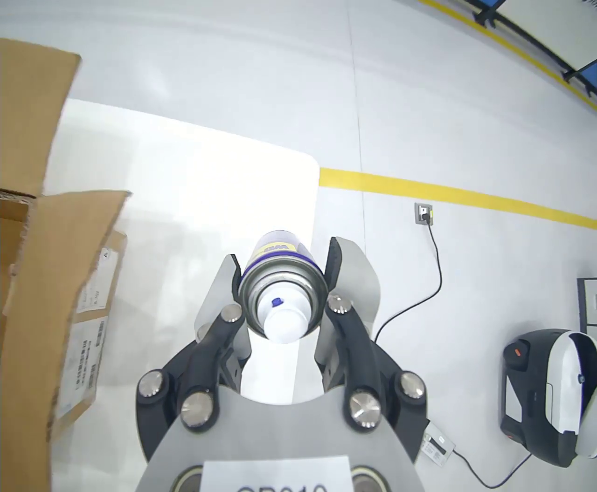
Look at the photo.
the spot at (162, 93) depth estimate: 0.93 meters.
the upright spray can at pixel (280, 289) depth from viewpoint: 0.09 meters.
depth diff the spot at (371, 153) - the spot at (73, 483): 0.91 meters.
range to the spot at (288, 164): 0.38 meters.
